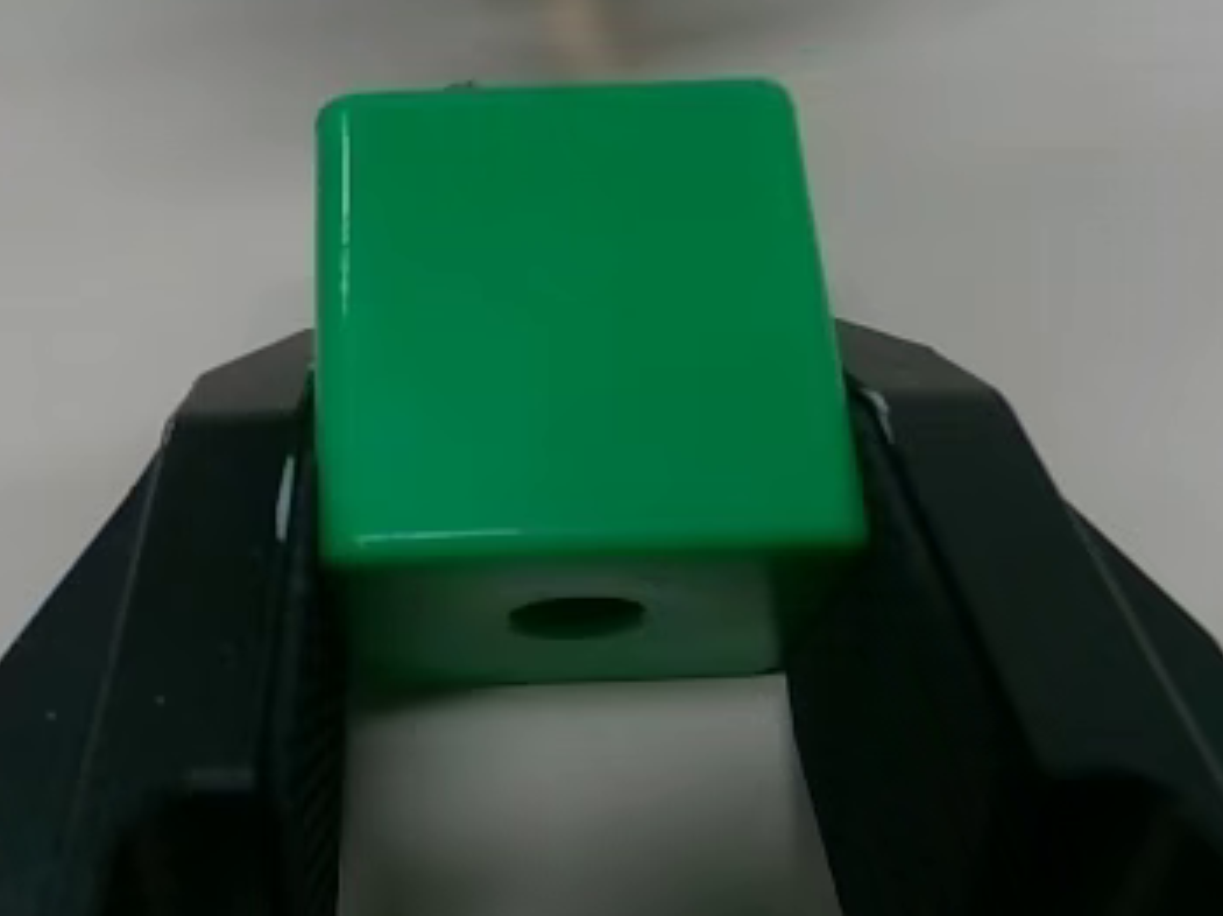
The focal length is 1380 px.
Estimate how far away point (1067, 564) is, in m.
0.064
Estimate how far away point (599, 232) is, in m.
0.071
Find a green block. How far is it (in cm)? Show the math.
Pixel: (581, 354)
Opposite edges: (314, 398), (841, 368)
Span in the image = √((841 − 314)² + (398 − 368)²) = 528 px
True span ≈ 2.6 cm
Depth = focal length × true span / span in the image = 1380 × 2.6 / 528 = 6.8 cm
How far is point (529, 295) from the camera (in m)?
0.070
